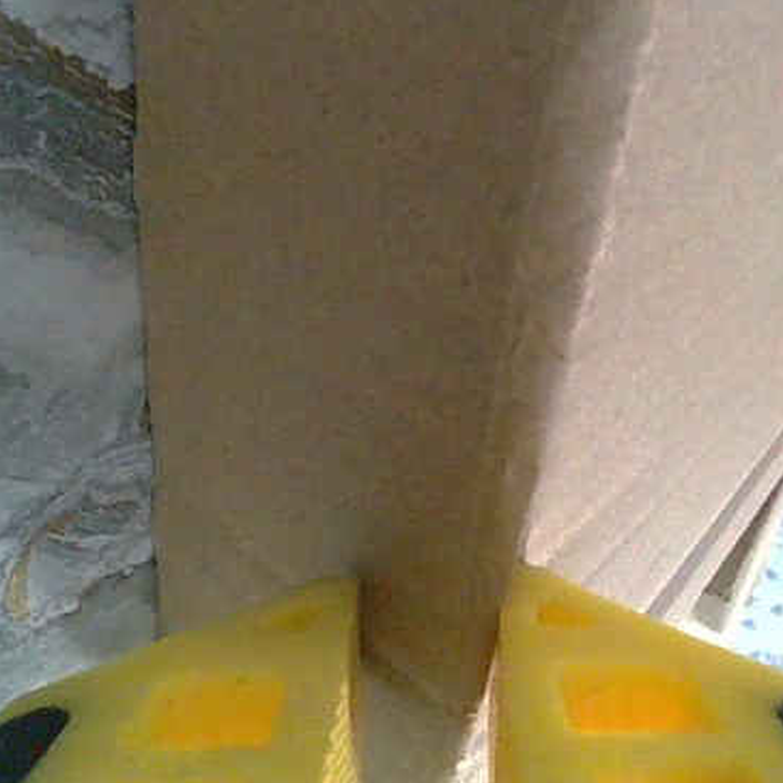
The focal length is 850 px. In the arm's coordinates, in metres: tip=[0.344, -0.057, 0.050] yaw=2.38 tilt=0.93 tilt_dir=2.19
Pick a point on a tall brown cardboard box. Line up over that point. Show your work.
Tall brown cardboard box: at (551, 100)
Where the gripper would land: (410, 620)
Error right in the picture: about 0.007 m
Error up in the picture: about 0.059 m
Picture right, in the arm's axes = (cos(yaw), sin(yaw)) = (cos(2.38), sin(2.38)) = (-0.724, 0.690)
Picture up, in the arm's axes = (-sin(yaw), cos(yaw)) = (-0.690, -0.724)
Move = error right * picture right + error up * picture up = 0.007 * (-0.724, 0.690) + 0.059 * (-0.690, -0.724) = (-0.046, -0.038) m
Goal = tip + move = (0.344, -0.057) + (-0.046, -0.038) = (0.298, -0.095) m
Length of the move = sqrt((-0.046)^2 + (-0.038)^2) = 0.060 m
Already lined up (within 0.02 m)? 0.060 >= 0.02, so no
